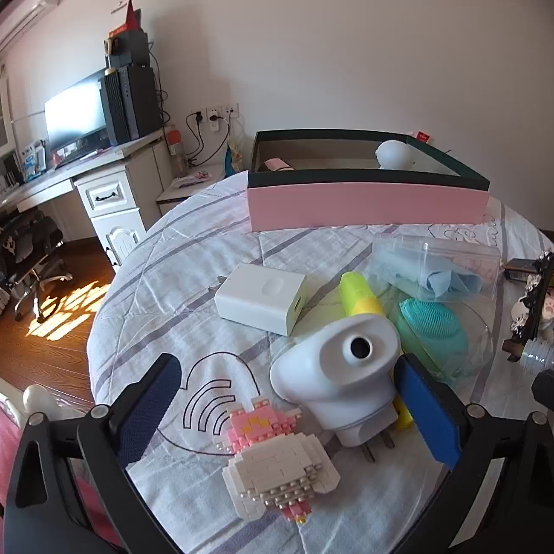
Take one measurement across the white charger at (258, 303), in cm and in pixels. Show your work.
Actual size: about 4.1 cm
Opposite edges: (253, 327), (268, 267)
Size in pixels = sqrt((268 - 253)^2 + (327 - 267)^2) = 62 px
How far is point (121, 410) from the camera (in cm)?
6.6
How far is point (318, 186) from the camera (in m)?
0.230
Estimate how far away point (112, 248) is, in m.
1.054
